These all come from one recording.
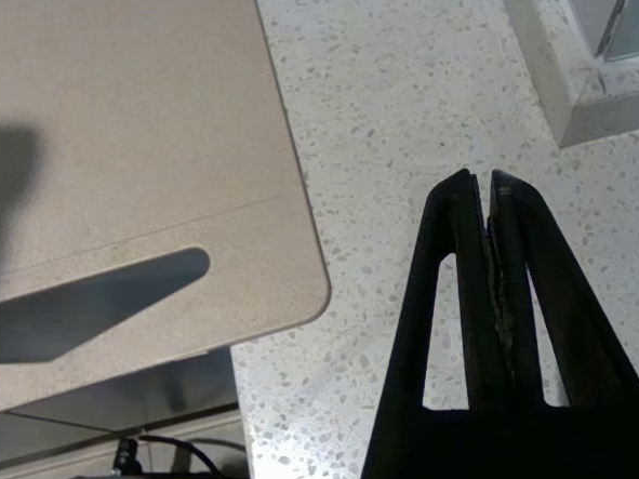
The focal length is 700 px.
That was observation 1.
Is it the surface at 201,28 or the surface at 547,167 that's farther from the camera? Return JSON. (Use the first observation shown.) {"result": "surface at 201,28"}
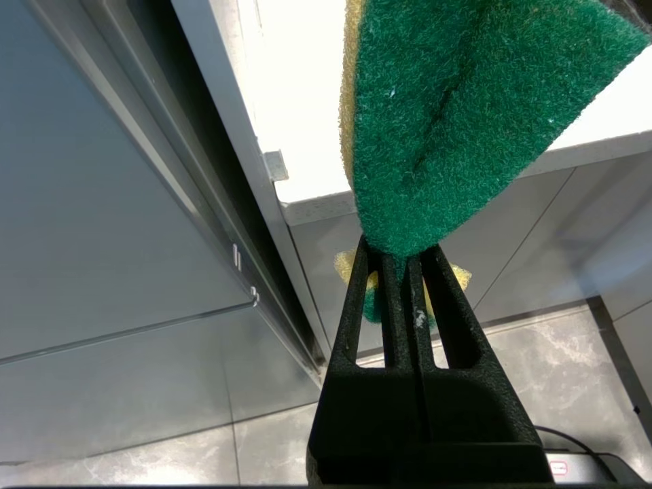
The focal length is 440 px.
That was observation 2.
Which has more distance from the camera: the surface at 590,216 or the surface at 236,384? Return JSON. {"result": "surface at 236,384"}
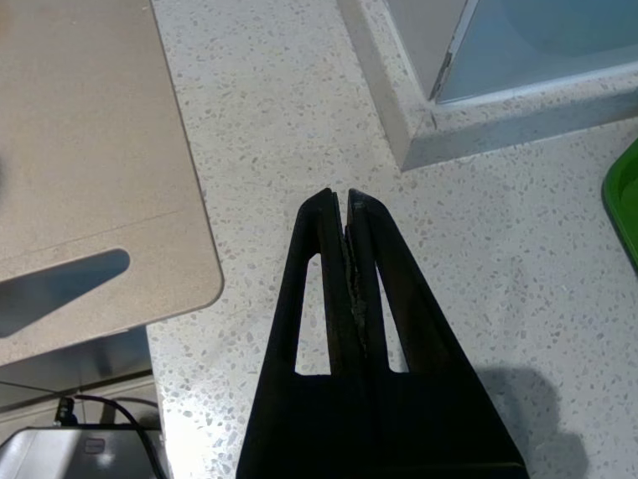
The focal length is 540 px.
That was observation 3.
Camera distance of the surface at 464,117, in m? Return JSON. {"result_m": 0.307}
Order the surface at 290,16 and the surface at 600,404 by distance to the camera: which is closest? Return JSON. {"result": "surface at 600,404"}
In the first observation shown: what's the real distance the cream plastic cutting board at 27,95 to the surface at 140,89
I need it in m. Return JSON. {"result_m": 0.058}
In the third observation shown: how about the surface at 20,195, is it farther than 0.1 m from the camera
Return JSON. {"result": true}
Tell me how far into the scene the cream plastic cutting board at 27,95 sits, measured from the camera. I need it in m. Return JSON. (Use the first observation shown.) {"result_m": 0.376}
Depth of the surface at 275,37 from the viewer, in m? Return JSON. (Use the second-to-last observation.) {"result_m": 0.465}
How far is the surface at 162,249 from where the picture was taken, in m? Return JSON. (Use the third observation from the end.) {"result_m": 0.338}
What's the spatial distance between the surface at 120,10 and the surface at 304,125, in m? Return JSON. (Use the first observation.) {"result_m": 0.124}
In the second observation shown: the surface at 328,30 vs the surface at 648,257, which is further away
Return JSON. {"result": "surface at 648,257"}
